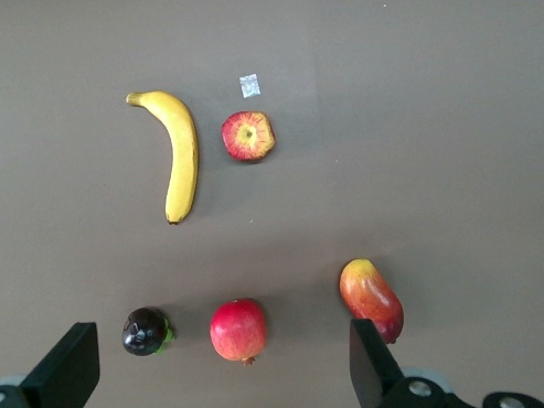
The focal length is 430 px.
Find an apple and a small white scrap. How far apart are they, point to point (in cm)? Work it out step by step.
Apple: at (246, 130), depth ≈ 54.1 cm
Small white scrap: at (248, 82), depth ≈ 59.6 cm
Offset across the image ≈ 7.3 cm
Depth offset = 59.6 − 54.1 = 5.5 cm
Straight-line distance = √(offset across the image² + depth offset²) = √(7.3² + 5.5²) = 9.1 cm
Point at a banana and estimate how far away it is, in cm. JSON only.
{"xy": [166, 106], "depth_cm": 57.3}
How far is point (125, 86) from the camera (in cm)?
60.1
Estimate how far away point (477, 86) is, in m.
0.585
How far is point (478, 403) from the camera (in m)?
0.607
